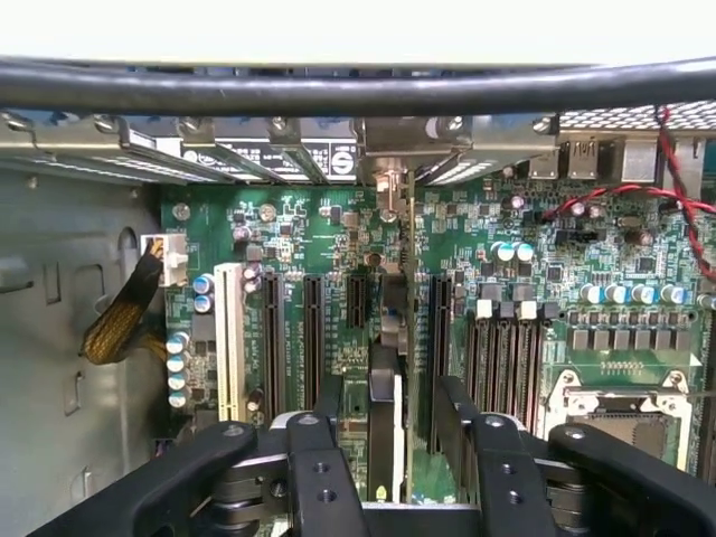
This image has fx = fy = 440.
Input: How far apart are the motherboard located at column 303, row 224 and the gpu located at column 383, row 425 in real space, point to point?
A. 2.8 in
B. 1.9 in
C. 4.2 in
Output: C
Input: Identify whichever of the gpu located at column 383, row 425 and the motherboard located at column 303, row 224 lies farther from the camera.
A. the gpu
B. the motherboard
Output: B
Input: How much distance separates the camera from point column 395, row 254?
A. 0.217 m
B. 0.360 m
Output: A
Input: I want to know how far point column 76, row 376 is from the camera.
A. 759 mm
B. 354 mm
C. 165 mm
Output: C
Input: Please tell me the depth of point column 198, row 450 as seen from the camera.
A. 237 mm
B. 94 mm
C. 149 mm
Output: B
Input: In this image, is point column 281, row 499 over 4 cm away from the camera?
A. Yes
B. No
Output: A
